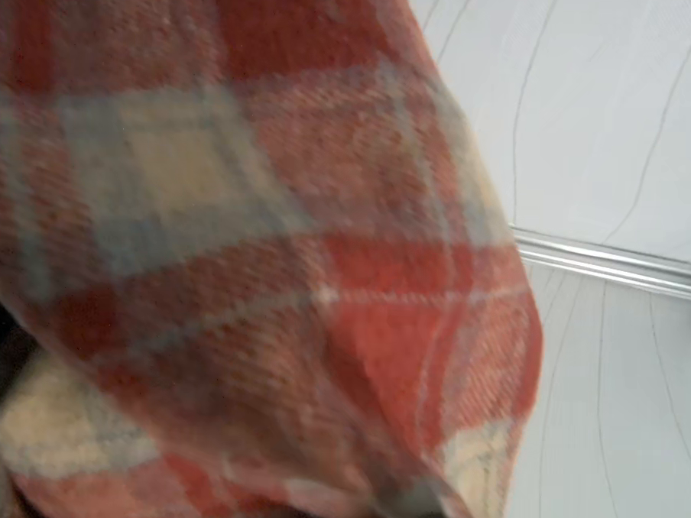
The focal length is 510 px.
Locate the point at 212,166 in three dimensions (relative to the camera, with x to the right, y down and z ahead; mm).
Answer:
(-28, -18, 103)

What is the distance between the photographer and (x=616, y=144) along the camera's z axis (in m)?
0.59

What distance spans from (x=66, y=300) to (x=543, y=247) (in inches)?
30.01

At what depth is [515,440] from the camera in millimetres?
168

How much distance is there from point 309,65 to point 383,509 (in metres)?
0.09

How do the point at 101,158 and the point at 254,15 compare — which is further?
the point at 254,15

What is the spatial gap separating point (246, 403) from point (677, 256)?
0.81m

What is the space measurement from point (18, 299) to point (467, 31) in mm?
462

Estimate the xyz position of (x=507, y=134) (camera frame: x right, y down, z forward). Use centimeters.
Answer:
(15.3, -11.9, 59.4)

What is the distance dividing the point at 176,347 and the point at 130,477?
0.155 feet

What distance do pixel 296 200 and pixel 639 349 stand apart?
0.78 meters

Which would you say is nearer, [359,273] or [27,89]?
[27,89]

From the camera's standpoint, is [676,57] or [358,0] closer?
[358,0]

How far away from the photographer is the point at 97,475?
11.0cm

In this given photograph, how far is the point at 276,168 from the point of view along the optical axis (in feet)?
0.37

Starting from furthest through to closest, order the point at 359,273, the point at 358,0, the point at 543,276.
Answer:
the point at 543,276
the point at 358,0
the point at 359,273

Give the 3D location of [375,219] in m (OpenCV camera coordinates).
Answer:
(0.005, -0.008, 0.121)

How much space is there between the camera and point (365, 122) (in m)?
0.13

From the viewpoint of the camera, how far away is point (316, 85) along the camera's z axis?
0.404ft

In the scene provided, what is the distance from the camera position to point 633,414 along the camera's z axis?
2.483ft

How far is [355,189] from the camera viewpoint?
4.75 inches

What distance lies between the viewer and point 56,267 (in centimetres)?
8.0

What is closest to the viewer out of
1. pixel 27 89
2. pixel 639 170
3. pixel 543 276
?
pixel 27 89
